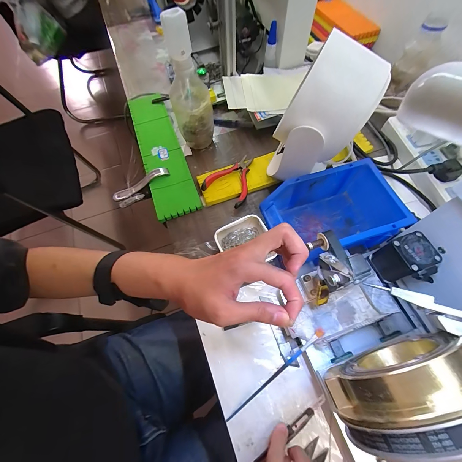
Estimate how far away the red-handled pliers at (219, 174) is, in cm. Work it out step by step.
Opposite edges: (202, 193), (253, 159)
Actual size across the view: about 11.4 cm
Apparent size = sqrt((253 - 202)^2 + (193 - 159)^2) = 61 px
Focal length: about 230 px
Depth = focal length * actual size / apparent size = 230 * 11.4 / 61 = 43.0 cm
